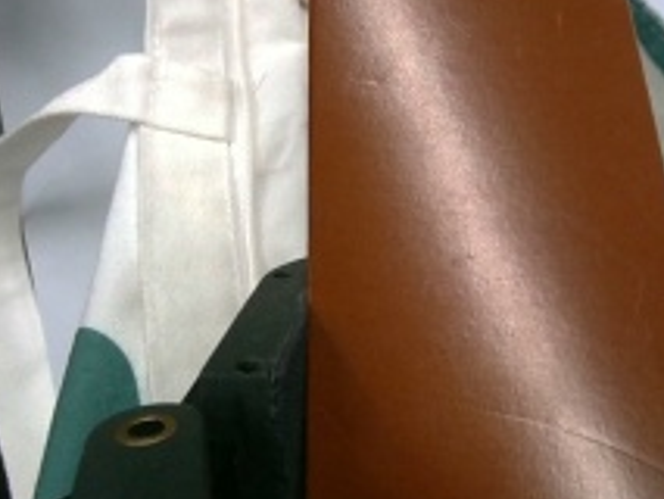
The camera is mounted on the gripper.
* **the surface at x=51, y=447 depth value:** 17.3 centimeters
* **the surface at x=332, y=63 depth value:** 10.8 centimeters
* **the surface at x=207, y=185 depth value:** 21.5 centimeters
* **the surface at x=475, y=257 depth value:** 8.8 centimeters
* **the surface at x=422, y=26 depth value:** 11.1 centimeters
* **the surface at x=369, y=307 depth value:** 8.8 centimeters
